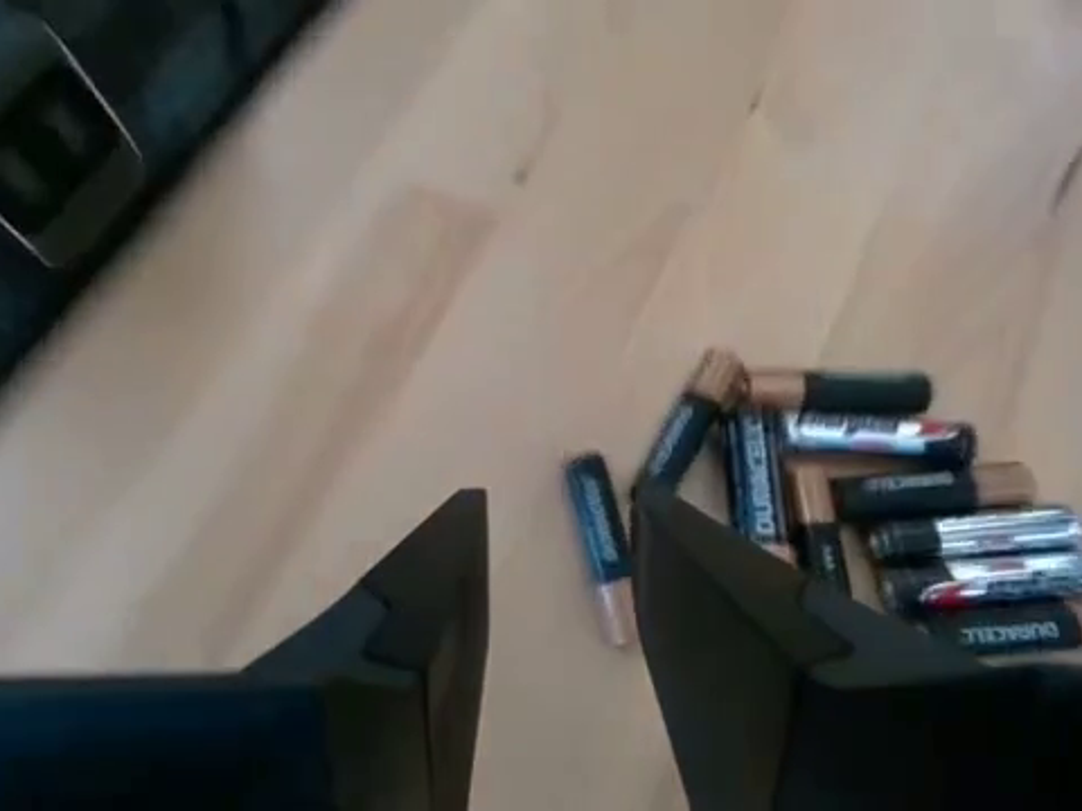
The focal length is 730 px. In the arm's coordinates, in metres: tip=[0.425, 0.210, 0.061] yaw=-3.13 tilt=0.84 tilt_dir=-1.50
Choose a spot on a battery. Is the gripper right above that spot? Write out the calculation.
Battery: pixel (974, 582)
Spot straight below the gripper: (553, 626)
Error right in the image ≈ 0.093 m
Error up in the image ≈ 0.006 m
Image right, in the arm's axes = (cos(yaw), sin(yaw)) = (cos(-3.13), sin(-3.13)) = (-1.000, -0.012)
Image up, in the arm's axes = (-sin(yaw), cos(yaw)) = (0.012, -1.000)
Move = error right · image right + error up · image up = 0.093 · (-1.000, -0.012) + 0.006 · (0.012, -1.000) = (-0.093, -0.007) m
New position = tip + move = (0.425, 0.210) + (-0.093, -0.007) = (0.332, 0.203) m
Distance to move = √((-0.093)² + (-0.007)²) = 0.093 m
Lined up (within 0.02 m)? 0.093 ≥ 0.02, so no
